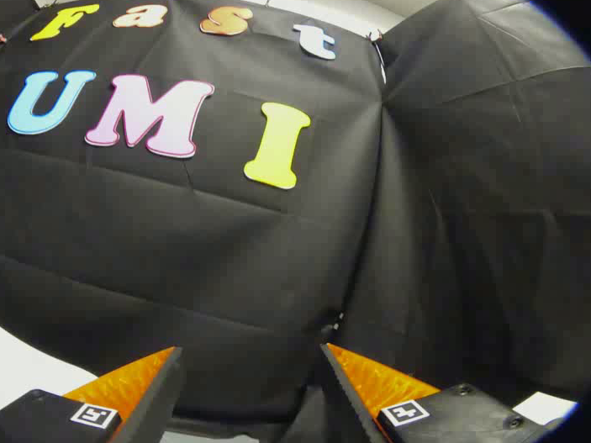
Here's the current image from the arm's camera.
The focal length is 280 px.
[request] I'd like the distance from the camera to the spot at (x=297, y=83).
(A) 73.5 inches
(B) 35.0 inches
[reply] B
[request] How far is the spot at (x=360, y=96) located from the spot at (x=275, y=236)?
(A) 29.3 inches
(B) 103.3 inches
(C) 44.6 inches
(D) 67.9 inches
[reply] A
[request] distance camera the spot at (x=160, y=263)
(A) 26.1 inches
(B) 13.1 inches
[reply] A
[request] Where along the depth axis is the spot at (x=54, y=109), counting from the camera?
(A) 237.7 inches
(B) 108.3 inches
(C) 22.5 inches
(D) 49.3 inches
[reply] C
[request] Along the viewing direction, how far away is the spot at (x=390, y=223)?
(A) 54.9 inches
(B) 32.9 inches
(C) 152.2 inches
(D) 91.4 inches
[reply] B
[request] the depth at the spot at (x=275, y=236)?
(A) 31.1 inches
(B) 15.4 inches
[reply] A
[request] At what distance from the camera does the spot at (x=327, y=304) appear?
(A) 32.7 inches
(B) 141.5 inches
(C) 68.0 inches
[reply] A
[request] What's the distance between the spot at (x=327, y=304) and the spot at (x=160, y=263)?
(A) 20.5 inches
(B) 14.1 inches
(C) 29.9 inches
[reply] A
